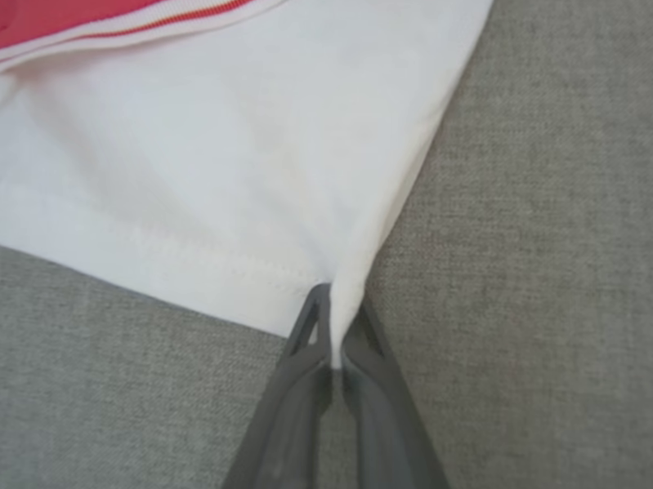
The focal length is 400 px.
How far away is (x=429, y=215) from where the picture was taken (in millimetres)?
95

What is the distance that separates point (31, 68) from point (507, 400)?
0.531 ft

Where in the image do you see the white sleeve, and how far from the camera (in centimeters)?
(196, 173), 11.0 centimeters

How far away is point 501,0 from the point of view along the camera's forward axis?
108 millimetres

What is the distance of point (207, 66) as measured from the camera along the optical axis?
11.7cm

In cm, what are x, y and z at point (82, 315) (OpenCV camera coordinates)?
(-6.4, 1.9, 10.8)

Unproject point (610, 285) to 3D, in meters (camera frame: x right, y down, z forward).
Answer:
(0.062, 0.009, 0.084)

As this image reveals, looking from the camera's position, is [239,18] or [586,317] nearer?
[586,317]

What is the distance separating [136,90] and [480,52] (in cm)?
9.7

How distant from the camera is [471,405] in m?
0.084

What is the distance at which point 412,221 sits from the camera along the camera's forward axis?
3.78 inches

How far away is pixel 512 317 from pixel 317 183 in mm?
57

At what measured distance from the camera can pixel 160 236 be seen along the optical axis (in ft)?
0.356

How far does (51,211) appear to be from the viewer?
0.115 metres

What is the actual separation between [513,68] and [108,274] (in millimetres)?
119

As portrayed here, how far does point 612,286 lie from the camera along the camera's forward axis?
8.3 centimetres

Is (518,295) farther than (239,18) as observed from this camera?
No
